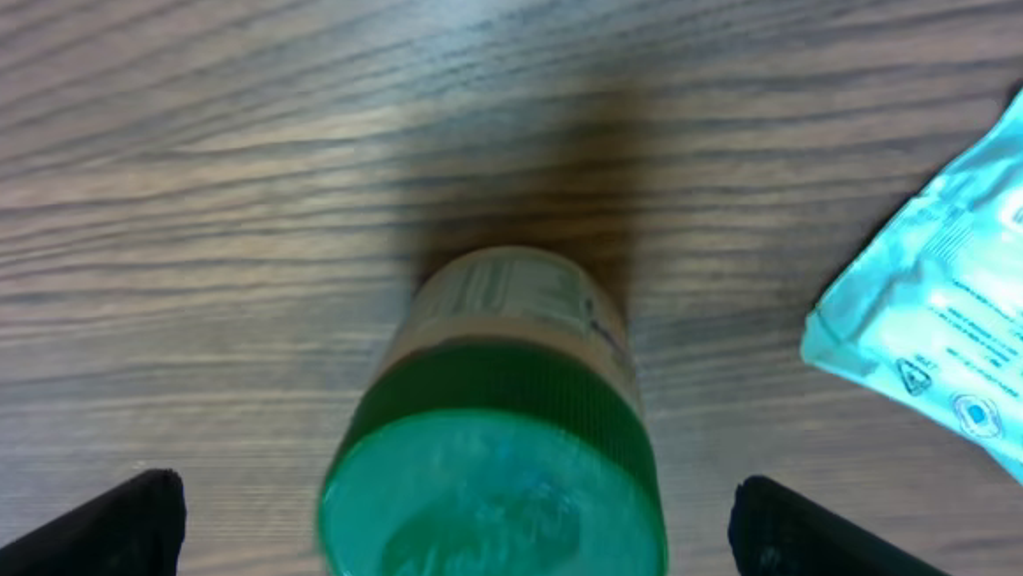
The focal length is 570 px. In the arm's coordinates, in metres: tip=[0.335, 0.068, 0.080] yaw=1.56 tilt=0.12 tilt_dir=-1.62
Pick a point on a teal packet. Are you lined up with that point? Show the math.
Teal packet: pixel (918, 321)
Where the gripper would land: (464, 482)
Offset right in the picture: about 0.113 m
Offset up in the picture: about 0.001 m
Picture right, in the arm's axes = (cos(yaw), sin(yaw)) = (cos(1.56), sin(1.56)) = (0.011, 1.000)
Picture up, in the arm's axes = (-sin(yaw), cos(yaw)) = (-1.000, 0.011)
Move = offset right * picture right + offset up * picture up = 0.113 * (0.011, 1.000) + 0.001 * (-1.000, 0.011) = (0.000, 0.113) m
New position = tip + move = (0.335, 0.068) + (0.000, 0.113) = (0.335, 0.181) m
Length of the move = sqrt(0.000^2 + 0.113^2) = 0.113 m
Lined up (within 0.02 m)? 0.113 >= 0.02, so no
